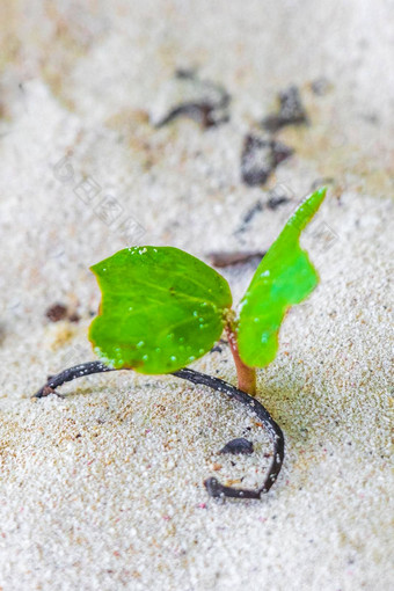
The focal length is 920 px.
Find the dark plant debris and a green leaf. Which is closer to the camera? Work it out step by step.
Dark plant debris: at (217, 387), depth ≈ 25.9 cm
Green leaf: at (277, 287), depth ≈ 22.7 cm
Compare the depths: 22.7 < 25.9
Closer to the camera: green leaf
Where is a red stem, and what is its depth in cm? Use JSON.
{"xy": [240, 365], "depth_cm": 25.2}
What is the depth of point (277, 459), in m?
0.239
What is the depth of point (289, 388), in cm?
26.6
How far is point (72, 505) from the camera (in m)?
0.241
